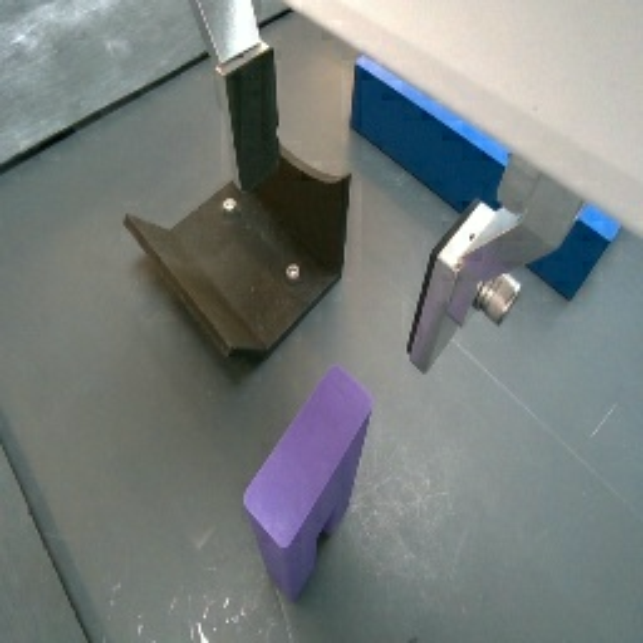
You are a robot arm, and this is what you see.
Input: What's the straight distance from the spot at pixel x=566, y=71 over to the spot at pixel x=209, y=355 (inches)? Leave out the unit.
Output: 9.6
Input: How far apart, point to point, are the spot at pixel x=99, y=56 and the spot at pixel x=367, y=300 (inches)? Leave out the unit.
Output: 12.8
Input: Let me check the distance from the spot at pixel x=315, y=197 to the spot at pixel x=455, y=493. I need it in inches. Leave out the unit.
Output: 6.6
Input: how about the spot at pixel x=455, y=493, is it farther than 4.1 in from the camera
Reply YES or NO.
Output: YES
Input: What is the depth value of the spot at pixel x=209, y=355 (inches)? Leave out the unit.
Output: 10.7
